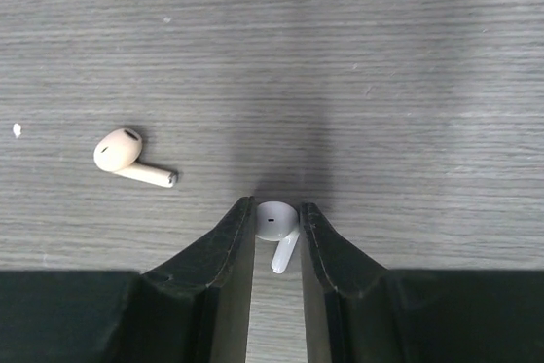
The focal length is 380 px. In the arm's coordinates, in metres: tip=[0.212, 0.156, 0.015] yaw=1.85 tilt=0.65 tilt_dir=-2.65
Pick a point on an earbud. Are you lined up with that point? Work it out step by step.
Earbud: pixel (276, 217)
Spot straight below the gripper: (276, 213)
Error right in the picture ~ 0.000 m
Error up in the picture ~ 0.000 m
Picture right, in the arm's axes = (cos(yaw), sin(yaw)) = (cos(1.85), sin(1.85)) = (-0.276, 0.961)
Picture up, in the arm's axes = (-sin(yaw), cos(yaw)) = (-0.961, -0.276)
Move = error right * picture right + error up * picture up = 0.000 * (-0.276, 0.961) + 0.000 * (-0.961, -0.276) = (0.000, 0.000) m
Target = tip + move = (0.212, 0.156) + (0.000, 0.000) = (0.212, 0.156) m
Length of the move = sqrt(0.000**2 + 0.000**2) = 0.000 m
Lined up (within 0.02 m)? 0.000 < 0.02, so yes
